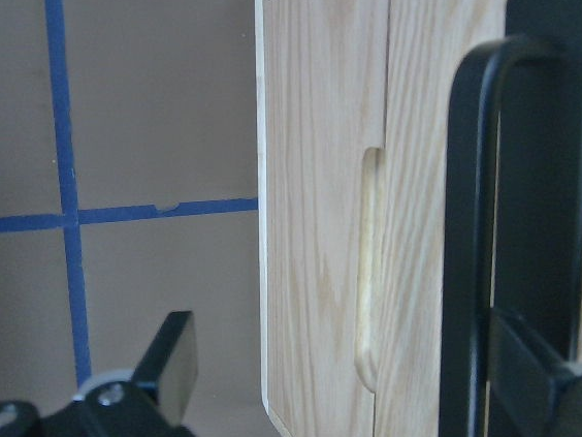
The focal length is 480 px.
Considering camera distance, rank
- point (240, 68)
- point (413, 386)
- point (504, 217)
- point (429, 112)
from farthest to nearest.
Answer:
point (240, 68) > point (413, 386) > point (429, 112) > point (504, 217)

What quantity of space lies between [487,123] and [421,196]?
7.3cm

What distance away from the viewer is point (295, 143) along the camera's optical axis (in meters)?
0.296

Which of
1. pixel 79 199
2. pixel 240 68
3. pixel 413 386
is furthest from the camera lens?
pixel 240 68

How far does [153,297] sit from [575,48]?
0.984 feet

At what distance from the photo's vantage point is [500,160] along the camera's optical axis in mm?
155

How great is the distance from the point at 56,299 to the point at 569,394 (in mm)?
308

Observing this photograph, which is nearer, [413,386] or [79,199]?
[413,386]

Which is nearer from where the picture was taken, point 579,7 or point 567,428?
point 567,428

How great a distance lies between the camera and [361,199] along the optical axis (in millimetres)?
233

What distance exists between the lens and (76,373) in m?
0.339

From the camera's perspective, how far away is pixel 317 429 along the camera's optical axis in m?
0.302

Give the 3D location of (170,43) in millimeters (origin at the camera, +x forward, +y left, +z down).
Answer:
(317, 79, -115)

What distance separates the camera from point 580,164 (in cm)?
13.3

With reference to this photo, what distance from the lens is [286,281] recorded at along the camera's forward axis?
33.0 centimetres

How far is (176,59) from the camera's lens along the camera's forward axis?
0.321 m

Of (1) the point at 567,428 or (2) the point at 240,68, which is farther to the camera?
(2) the point at 240,68

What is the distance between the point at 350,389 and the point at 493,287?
13.5 centimetres

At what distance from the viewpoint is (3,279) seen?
12.12 inches

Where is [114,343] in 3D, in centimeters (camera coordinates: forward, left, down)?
(34.5, 12.4, 8.8)

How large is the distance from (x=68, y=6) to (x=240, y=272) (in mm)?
210

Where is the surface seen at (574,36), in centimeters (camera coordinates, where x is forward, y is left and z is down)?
(13.1, -7.9, -5.1)

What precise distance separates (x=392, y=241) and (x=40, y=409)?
274mm
